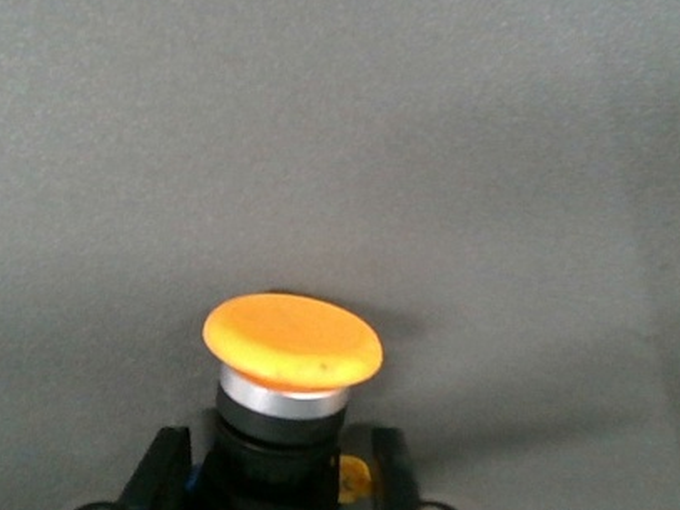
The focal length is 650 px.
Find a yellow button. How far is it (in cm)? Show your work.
Pixel: (291, 341)
Edges: (206, 341), (380, 341)
Apparent span = 380 - 206 = 174 px
Actual span ≈ 3.8 cm
Distance from the camera = focal length * actual span / apparent span = 650 * 3.8 / 174 = 14.2 cm
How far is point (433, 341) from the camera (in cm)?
16.3
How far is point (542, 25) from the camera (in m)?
0.15
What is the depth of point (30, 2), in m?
0.15
